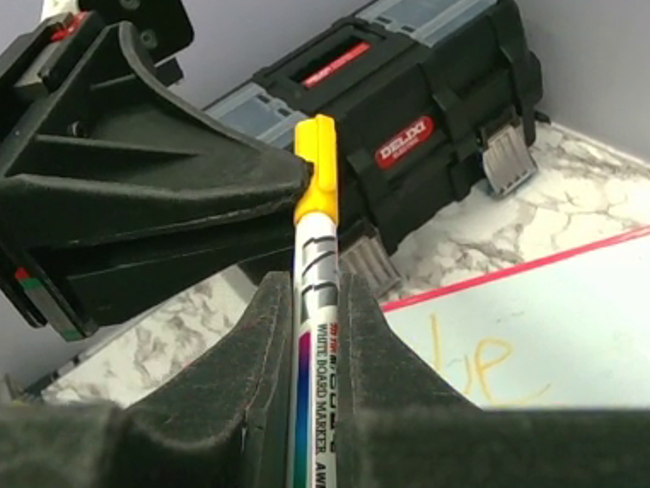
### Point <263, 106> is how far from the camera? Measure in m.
I'd say 0.711 m.

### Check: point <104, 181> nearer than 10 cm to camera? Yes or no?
No

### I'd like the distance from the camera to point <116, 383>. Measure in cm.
I'd say 80.2 cm.

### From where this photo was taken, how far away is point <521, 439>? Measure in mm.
Depth: 34 mm.

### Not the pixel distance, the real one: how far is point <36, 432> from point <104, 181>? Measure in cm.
15.9 cm

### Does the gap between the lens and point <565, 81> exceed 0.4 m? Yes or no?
Yes

